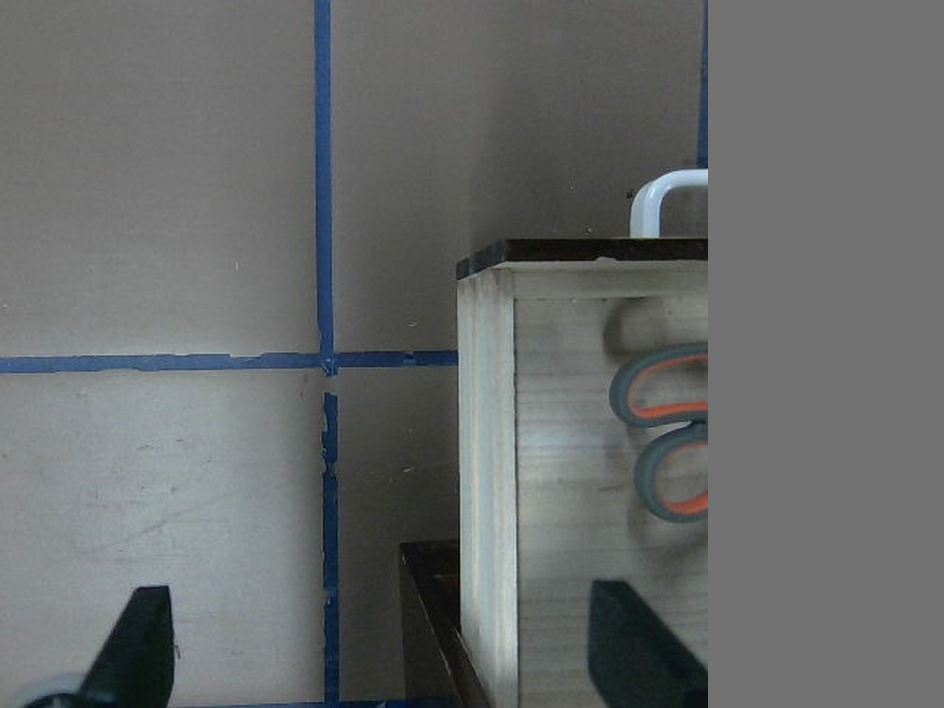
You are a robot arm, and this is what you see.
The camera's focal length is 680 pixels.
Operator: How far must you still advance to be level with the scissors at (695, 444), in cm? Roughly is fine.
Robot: ~17 centimeters
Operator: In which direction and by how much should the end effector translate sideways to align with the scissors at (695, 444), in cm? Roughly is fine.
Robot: 16 centimeters right
